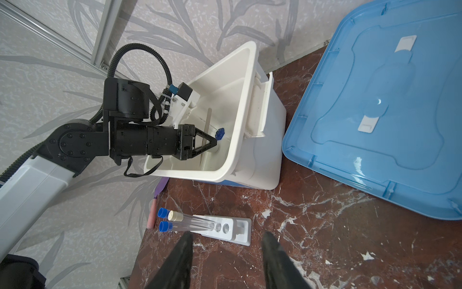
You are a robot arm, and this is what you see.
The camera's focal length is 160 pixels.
End effector frame, image vertical: up or down toward the white bin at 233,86?
up

How far should you strafe to line up with the blue lid at 374,130?
23.6 cm right

Operator check: the white bin left or right of TCP?
right

How far does the TCP still need to travel forward to reach the level of the white bin?
about 33.8 cm

Tell me the along-axis distance from the gripper's tips to the blue lid at 374,130.
about 17.1 cm

